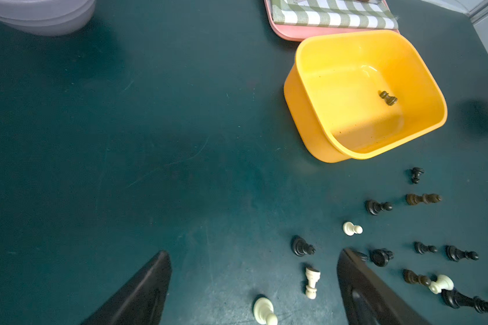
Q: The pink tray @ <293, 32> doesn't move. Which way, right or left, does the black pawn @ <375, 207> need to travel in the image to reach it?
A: Left.
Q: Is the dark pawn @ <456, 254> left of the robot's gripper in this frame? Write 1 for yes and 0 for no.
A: 0
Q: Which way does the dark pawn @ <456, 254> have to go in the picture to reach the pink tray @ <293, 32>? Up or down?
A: Up.
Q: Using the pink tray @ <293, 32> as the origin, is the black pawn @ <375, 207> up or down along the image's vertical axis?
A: Down.
